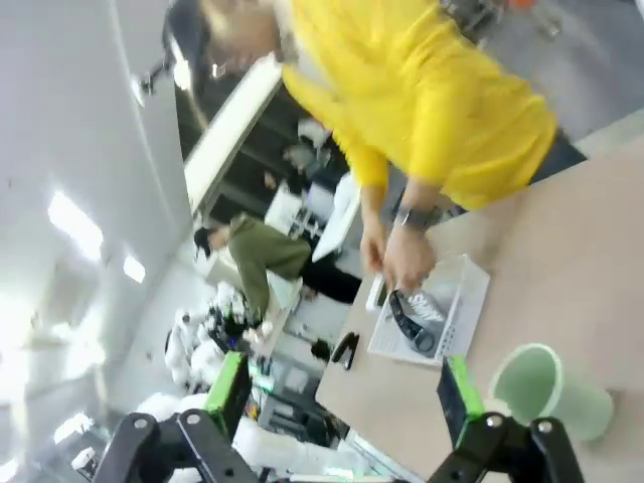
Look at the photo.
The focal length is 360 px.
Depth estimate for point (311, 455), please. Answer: 95.0 centimetres
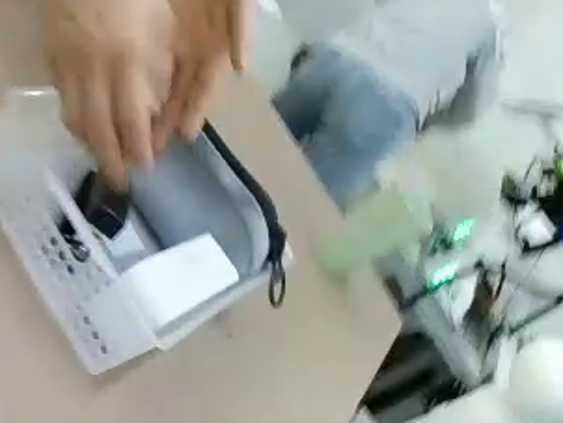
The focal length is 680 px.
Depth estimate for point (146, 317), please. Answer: 44.2 centimetres
